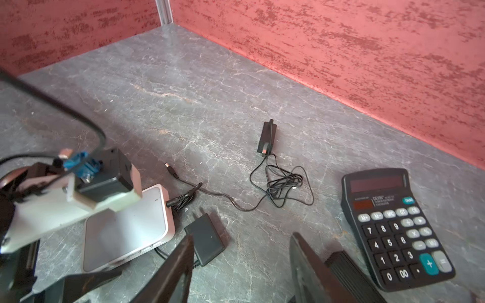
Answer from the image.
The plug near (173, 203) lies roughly 7 in from the fingertips.
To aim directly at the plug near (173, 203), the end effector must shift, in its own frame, down.
